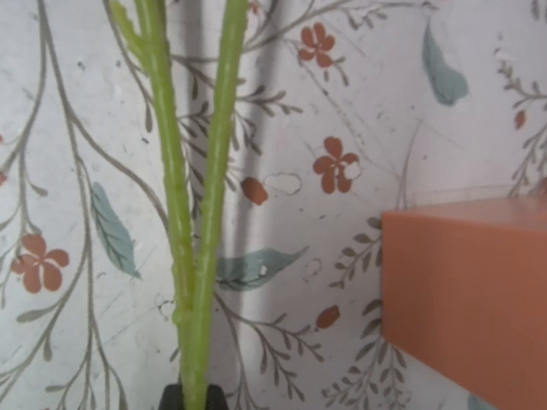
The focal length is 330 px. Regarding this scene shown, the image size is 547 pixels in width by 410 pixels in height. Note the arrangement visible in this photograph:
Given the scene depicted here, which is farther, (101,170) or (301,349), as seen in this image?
(301,349)

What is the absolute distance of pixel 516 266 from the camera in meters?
0.089

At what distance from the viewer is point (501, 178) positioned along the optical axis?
0.149 metres

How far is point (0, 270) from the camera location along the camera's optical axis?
0.076m

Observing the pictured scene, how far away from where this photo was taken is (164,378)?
3.84 inches

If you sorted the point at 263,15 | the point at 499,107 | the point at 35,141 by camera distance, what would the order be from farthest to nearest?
the point at 499,107, the point at 263,15, the point at 35,141

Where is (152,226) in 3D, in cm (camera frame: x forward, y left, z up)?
(9.3, 3.6, -0.6)

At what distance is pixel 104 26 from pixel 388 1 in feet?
0.301

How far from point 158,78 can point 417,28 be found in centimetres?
9.0

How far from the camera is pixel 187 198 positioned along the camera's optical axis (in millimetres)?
95

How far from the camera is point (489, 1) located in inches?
5.52

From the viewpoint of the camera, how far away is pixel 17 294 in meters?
0.078

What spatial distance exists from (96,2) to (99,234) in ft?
0.198

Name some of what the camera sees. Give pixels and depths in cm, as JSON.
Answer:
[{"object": "orange tape dispenser", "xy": [520, 317], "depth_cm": 8.8}]

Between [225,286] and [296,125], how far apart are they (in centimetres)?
5.3

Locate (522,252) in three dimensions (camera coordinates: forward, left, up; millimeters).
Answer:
(88, -53, -10)

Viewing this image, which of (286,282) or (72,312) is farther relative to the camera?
(286,282)

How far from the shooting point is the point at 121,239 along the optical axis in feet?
0.294
